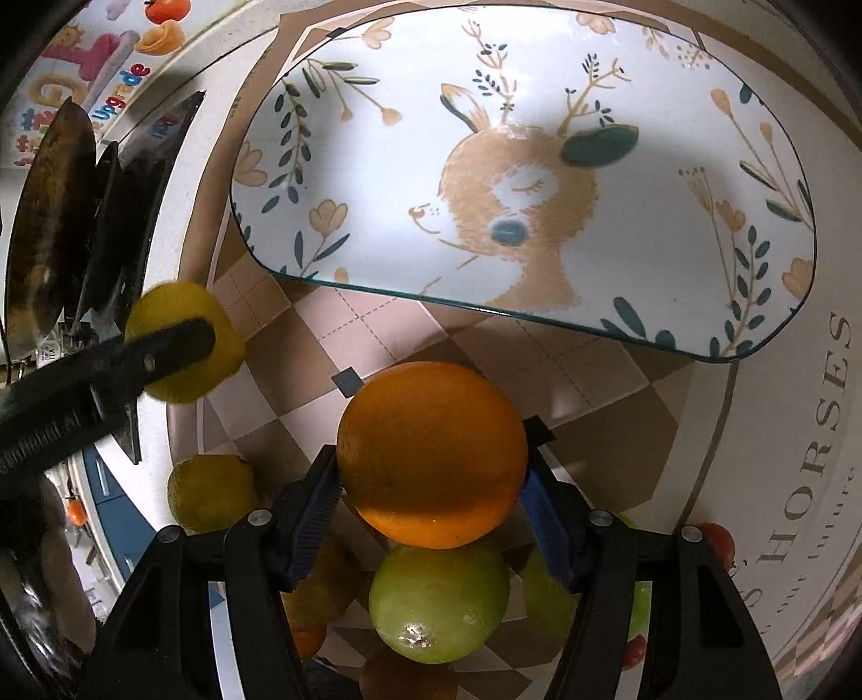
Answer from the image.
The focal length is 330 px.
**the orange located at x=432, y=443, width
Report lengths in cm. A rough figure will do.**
Approximately 6 cm.

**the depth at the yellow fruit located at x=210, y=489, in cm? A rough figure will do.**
Approximately 14 cm.

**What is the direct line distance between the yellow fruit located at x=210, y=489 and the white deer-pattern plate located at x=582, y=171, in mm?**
Approximately 221 mm.

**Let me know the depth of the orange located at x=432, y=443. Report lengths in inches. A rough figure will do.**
Approximately 3 in.

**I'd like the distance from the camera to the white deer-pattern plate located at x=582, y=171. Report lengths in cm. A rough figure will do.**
Approximately 9 cm.

